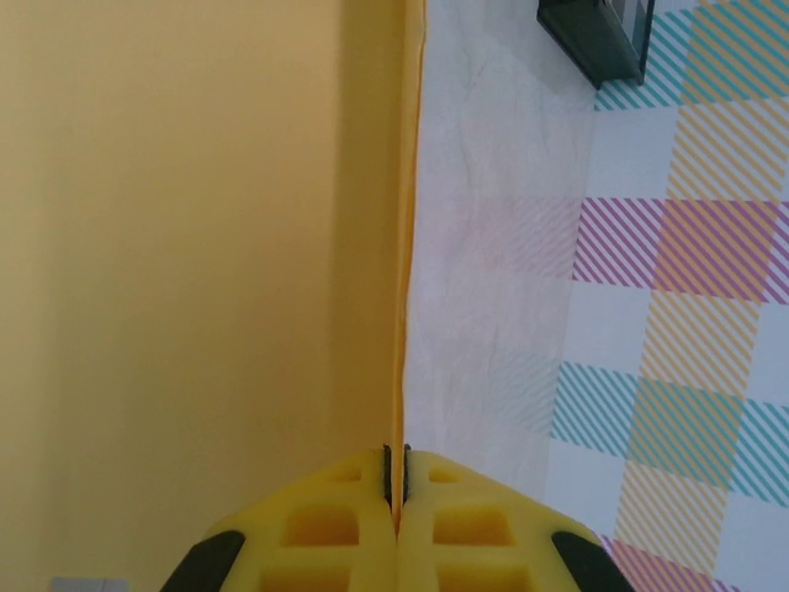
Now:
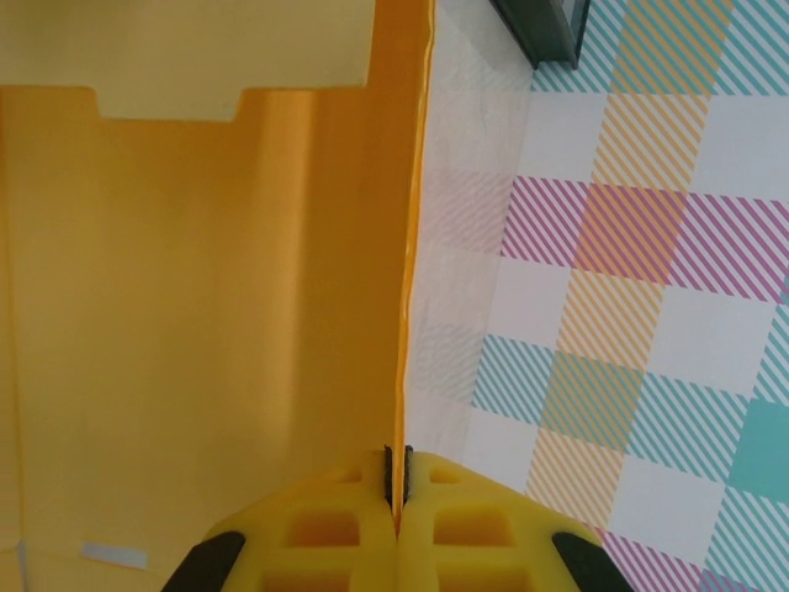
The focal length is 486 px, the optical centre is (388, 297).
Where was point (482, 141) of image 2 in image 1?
[546, 165]
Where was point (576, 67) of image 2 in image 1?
[642, 82]
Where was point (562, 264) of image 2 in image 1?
[641, 286]
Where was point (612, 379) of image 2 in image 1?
[706, 407]
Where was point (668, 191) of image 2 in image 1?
[756, 202]
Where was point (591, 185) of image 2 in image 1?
[667, 202]
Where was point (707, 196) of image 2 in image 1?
out of view
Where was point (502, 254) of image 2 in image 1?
[574, 278]
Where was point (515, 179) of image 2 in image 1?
[584, 201]
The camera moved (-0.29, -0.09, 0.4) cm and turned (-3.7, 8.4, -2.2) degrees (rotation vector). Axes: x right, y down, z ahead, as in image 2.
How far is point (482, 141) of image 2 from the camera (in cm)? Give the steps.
In image 1: (546, 165)
Lens distortion: small
With the camera's turn undone = (546, 165) rotated by (3.7, -8.4, 2.2) degrees = (478, 141)
Disparity in x = 478 - 482 = -4 px, too small to triangulate
Depth by eye ~ 41.3 cm
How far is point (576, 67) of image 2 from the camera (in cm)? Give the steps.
In image 1: (642, 82)
Lens distortion: small
With the camera's turn undone = (642, 82) rotated by (3.7, -8.4, 2.2) degrees = (571, 67)
Disparity in x = 571 - 576 = -5 px, too small to triangulate
Depth by eye ~ 48.2 cm
